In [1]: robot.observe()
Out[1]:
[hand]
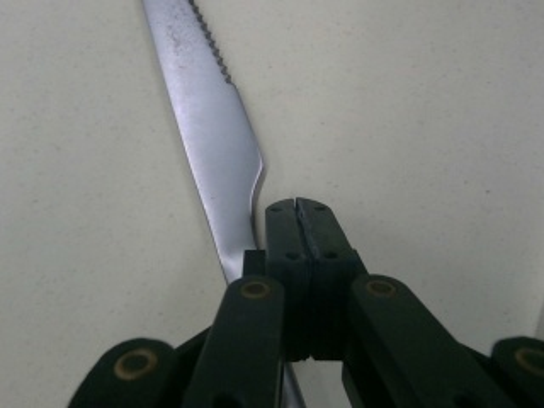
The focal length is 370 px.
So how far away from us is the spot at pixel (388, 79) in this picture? About 0.121 meters from the camera.
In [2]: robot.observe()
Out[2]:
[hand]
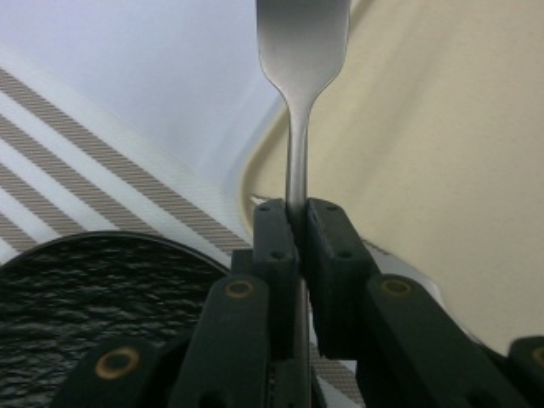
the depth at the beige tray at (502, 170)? I'd estimate 0.180 meters.
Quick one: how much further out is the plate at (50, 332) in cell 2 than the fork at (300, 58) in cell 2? It's 0.096 meters farther away.
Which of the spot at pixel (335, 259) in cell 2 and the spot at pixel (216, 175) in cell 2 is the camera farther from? The spot at pixel (216, 175) in cell 2 lies farther out.
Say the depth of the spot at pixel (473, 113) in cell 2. That's 0.184 meters.
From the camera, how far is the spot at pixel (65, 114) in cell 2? I'd say 0.211 meters.
